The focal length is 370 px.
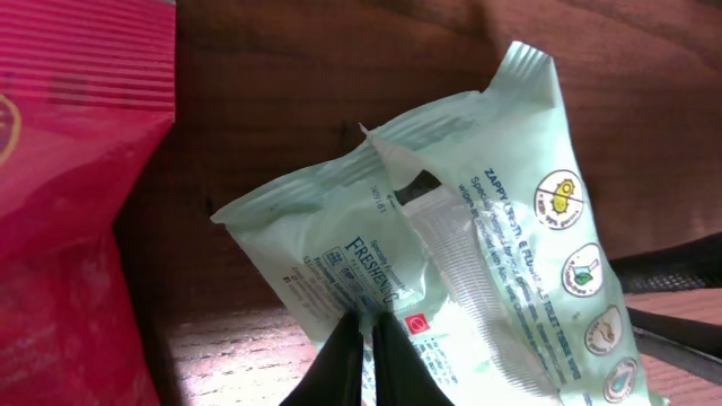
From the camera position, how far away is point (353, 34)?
0.297ft

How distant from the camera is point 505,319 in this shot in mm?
89

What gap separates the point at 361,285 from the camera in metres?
0.085

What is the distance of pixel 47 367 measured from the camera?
0.055 m

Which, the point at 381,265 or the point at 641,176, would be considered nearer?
the point at 381,265

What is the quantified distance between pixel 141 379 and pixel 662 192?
177 millimetres

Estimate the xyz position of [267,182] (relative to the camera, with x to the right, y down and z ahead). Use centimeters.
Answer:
(-2.4, -0.5, 9.2)

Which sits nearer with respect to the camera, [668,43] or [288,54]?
[288,54]

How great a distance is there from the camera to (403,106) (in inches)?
3.88

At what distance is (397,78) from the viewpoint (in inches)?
3.80

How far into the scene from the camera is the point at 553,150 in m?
0.077

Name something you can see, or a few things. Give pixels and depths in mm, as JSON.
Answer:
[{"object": "pouch", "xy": [68, 169], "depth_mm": 55}, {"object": "packet", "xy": [495, 226], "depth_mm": 80}]

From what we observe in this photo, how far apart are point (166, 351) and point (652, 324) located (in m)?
0.143

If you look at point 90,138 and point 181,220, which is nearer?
point 90,138

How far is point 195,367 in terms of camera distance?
0.096m

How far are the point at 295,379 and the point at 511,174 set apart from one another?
0.082 meters

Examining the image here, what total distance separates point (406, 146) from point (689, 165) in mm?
129

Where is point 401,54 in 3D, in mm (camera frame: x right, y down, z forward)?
(10, -39, 96)
